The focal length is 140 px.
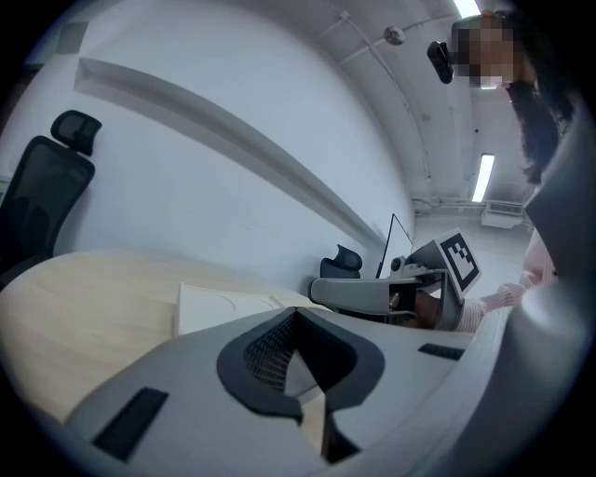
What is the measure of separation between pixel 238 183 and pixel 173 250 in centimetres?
50.0

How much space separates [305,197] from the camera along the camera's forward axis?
3.381 ft

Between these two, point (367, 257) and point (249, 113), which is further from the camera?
point (367, 257)

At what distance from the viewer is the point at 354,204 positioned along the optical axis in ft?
3.830

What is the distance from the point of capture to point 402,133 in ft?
5.031

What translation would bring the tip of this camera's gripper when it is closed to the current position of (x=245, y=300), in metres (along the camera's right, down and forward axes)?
(-0.129, 0.097, 0.190)

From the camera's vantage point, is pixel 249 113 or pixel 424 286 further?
pixel 249 113

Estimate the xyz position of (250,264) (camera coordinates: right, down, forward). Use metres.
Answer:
(-0.287, 0.172, 0.838)

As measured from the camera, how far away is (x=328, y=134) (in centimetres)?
91.5

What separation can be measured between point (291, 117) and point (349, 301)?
996 mm

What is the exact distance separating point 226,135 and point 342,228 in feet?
3.913

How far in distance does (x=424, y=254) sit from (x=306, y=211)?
95.6 centimetres

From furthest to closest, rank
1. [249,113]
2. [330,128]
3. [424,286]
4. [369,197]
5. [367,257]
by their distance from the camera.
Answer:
[367,257]
[369,197]
[330,128]
[249,113]
[424,286]

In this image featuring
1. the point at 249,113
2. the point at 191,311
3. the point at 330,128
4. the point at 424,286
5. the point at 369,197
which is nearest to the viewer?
the point at 424,286

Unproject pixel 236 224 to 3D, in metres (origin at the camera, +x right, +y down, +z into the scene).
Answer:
(-0.348, -0.065, 0.761)

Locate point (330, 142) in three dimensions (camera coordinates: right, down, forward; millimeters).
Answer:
(249, -714, 931)

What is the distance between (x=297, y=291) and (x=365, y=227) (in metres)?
0.966

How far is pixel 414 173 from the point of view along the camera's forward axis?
2.085 meters

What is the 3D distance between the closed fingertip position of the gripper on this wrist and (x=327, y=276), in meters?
0.915

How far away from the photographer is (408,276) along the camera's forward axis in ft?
0.402

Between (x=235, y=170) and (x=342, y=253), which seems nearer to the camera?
(x=235, y=170)

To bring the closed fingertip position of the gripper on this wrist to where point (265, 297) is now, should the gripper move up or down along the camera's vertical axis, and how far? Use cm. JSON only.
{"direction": "down", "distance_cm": 11.5}

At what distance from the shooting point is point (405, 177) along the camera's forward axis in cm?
227.8

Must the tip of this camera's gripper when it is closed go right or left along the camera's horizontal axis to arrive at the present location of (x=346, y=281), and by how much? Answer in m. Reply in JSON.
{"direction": "right", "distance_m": 0.039}

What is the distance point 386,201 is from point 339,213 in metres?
0.900

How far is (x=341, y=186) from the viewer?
1.038 meters

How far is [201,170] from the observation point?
61.2 centimetres
